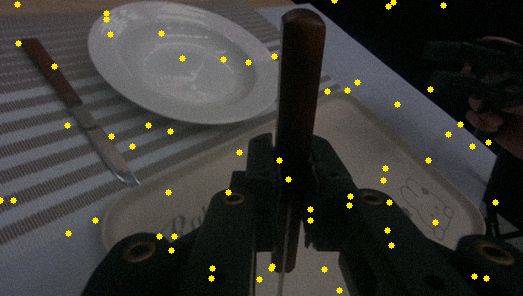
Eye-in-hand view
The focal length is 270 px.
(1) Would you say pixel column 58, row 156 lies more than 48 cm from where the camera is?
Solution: No
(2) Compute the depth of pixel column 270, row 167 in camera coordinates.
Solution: About 8.2 cm
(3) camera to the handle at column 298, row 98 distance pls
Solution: About 7.9 cm
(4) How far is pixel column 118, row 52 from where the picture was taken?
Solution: About 28.0 cm
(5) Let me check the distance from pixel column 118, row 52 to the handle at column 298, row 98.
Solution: About 27.1 cm
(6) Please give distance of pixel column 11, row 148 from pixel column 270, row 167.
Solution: About 24.0 cm
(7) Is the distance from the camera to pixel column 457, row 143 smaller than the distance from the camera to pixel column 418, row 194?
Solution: No
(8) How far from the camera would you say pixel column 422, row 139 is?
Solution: About 43.9 cm
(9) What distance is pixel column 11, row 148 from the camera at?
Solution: About 21.1 cm
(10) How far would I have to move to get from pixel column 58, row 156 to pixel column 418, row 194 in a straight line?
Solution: About 39.8 cm
